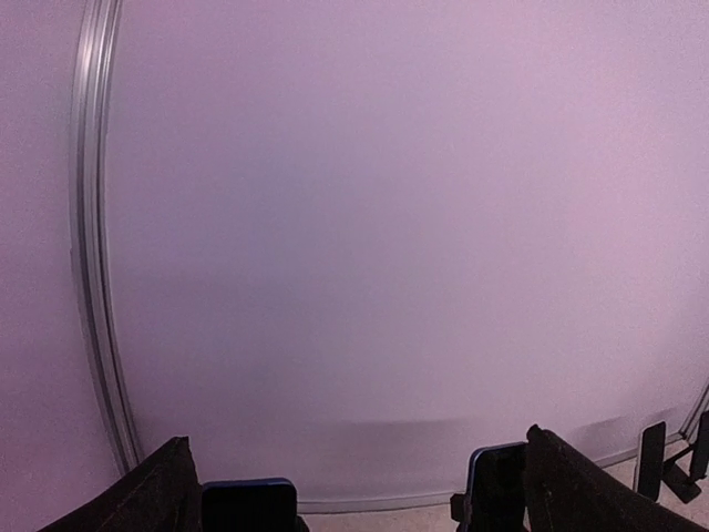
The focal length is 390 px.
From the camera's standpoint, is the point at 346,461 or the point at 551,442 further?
the point at 346,461

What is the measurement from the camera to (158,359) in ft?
1.380

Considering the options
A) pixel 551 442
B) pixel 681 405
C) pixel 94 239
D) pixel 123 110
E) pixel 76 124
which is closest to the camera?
pixel 551 442

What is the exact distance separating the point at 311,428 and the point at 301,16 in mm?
480

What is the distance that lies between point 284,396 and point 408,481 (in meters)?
0.257

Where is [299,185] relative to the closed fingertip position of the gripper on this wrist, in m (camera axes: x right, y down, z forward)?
(-0.057, -0.131, 0.288)

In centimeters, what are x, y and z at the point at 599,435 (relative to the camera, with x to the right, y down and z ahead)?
(46.3, 31.9, 59.5)

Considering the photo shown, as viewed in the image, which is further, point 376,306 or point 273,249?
point 376,306

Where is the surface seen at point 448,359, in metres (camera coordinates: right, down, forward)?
(0.116, 0.117, 0.474)

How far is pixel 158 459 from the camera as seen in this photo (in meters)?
0.077

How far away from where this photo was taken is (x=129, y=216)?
0.362 metres

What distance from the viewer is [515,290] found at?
0.461 m

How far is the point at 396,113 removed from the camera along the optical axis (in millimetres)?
372

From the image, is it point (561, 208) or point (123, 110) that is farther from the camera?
point (561, 208)

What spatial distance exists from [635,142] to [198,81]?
21.46 inches

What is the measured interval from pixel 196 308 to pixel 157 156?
0.168m

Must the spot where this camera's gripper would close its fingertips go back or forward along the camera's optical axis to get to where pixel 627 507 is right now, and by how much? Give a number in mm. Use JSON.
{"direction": "back", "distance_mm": 42}

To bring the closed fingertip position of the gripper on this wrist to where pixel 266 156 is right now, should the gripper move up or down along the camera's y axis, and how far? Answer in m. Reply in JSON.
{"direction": "up", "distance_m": 0.158}

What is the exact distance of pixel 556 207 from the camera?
1.425ft

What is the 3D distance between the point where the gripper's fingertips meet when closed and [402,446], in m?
0.470

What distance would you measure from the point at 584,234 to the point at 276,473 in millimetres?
538

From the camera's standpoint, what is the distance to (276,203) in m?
0.384

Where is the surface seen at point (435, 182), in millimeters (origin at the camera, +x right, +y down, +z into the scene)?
(85, -89, 402)

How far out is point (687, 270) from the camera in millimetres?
517

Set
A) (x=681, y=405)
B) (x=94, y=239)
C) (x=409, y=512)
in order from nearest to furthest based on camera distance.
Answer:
(x=94, y=239) < (x=409, y=512) < (x=681, y=405)

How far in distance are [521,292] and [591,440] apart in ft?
1.314

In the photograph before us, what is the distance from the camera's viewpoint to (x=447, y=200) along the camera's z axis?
16.14 inches
